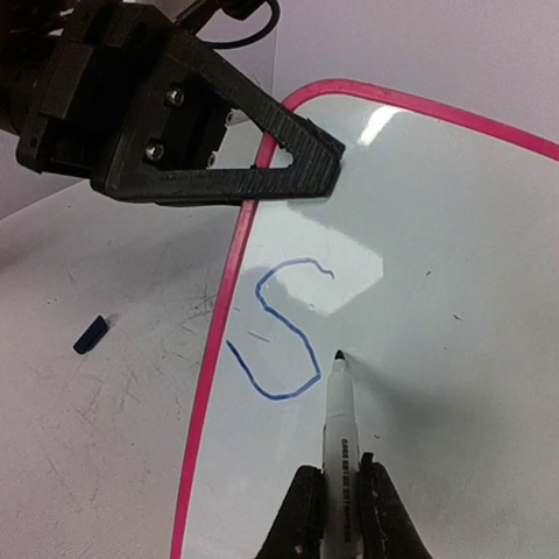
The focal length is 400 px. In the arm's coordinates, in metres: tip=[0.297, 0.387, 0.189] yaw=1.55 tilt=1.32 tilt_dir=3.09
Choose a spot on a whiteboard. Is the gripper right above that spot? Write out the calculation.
Whiteboard: pixel (518, 299)
Spot straight below the gripper: (347, 481)
Gap right in the image ~ 0.059 m
Gap up in the image ~ 0.057 m
Image right, in the arm's axes = (cos(yaw), sin(yaw)) = (cos(1.55), sin(1.55)) = (0.021, 1.000)
Image up, in the arm's axes = (-sin(yaw), cos(yaw)) = (-1.000, 0.021)
Move = gap right * image right + gap up * image up = 0.059 * (0.021, 1.000) + 0.057 * (-1.000, 0.021) = (-0.056, 0.060) m
Goal = tip + move = (0.297, 0.387) + (-0.056, 0.060) = (0.241, 0.447) m
Distance to move = sqrt((-0.056)**2 + 0.060**2) = 0.082 m
Lined up (within 0.02 m)? 0.082 >= 0.02, so no
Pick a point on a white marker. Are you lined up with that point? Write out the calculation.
White marker: pixel (342, 540)
Spot straight below the gripper: (347, 481)
Gap right in the image ~ -0.004 m
Gap up in the image ~ -0.019 m
Image right, in the arm's axes = (cos(yaw), sin(yaw)) = (cos(1.55), sin(1.55)) = (0.021, 1.000)
Image up, in the arm's axes = (-sin(yaw), cos(yaw)) = (-1.000, 0.021)
Move = gap right * image right + gap up * image up = -0.004 * (0.021, 1.000) + (-0.019) * (-1.000, 0.021) = (0.019, -0.004) m
Goal = tip + move = (0.297, 0.387) + (0.019, -0.004) = (0.316, 0.383) m
Distance to move = sqrt(0.019**2 + (-0.004)**2) = 0.019 m
Lined up (within 0.02 m)? 0.019 < 0.02, so yes
